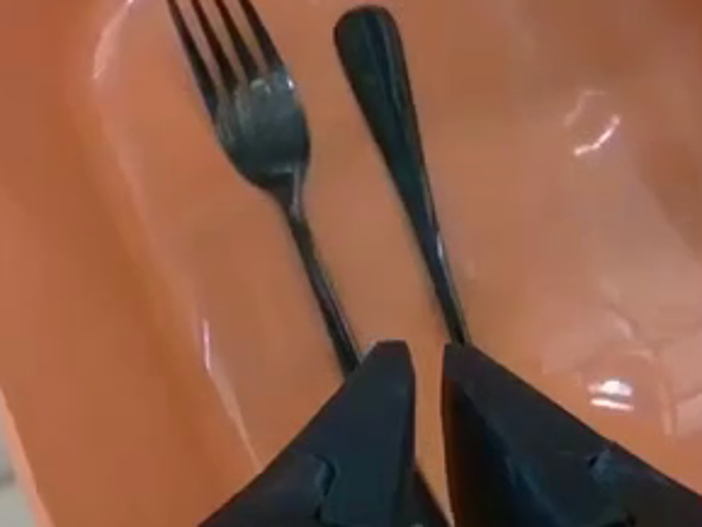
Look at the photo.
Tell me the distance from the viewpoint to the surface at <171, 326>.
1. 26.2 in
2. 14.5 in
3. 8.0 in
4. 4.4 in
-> 3.
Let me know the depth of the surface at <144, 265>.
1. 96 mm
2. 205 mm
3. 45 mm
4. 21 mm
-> 2.
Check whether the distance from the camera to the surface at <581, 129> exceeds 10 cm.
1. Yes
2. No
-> 1.
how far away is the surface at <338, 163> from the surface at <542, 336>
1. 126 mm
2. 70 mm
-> 2.
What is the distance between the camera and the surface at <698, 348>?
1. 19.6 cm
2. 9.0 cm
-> 1.
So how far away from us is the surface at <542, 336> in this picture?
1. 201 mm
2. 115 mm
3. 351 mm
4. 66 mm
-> 1.
